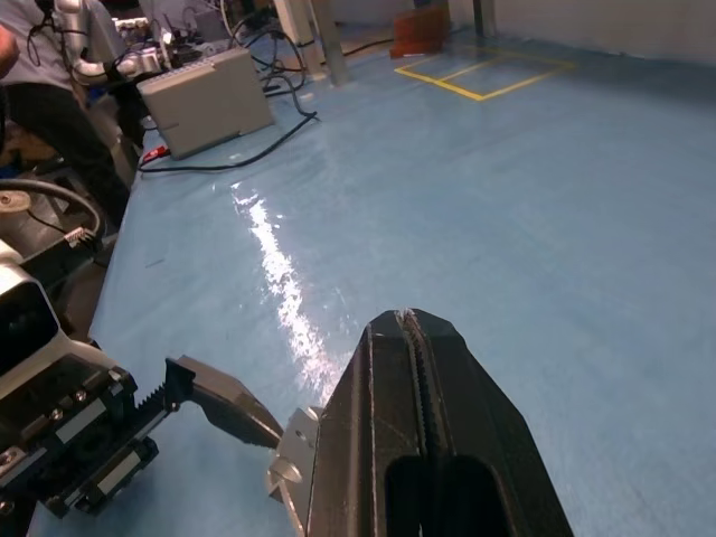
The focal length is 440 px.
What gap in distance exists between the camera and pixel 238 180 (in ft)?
1.814

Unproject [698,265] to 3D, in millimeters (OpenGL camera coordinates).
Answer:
(203, 3, -256)

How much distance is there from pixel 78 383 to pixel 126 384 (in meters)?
0.018

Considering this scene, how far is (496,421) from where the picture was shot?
0.217ft

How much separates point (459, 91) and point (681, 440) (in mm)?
549

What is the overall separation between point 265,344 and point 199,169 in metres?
0.400

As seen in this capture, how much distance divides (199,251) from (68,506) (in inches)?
11.20

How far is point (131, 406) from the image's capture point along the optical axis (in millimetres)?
190

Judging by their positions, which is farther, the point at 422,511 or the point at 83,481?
the point at 83,481

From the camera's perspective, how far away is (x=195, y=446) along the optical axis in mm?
241

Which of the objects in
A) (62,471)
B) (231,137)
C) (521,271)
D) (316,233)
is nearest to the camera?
(62,471)

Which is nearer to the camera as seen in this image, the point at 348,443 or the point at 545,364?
the point at 348,443

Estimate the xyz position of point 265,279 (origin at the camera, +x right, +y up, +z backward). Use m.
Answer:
(-0.071, -0.007, -0.365)

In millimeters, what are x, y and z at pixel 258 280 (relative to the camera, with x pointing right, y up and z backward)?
(-76, -8, -366)

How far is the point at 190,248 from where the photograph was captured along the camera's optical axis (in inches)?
17.42

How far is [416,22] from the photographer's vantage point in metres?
0.827

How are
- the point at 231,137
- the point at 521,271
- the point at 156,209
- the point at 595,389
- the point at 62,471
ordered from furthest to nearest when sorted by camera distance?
the point at 231,137, the point at 156,209, the point at 521,271, the point at 595,389, the point at 62,471

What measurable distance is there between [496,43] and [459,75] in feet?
0.485

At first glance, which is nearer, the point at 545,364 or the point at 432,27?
the point at 545,364

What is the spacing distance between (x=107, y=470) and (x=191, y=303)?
0.190m

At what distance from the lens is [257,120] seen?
0.696 meters

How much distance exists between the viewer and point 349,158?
522mm

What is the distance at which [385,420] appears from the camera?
65mm
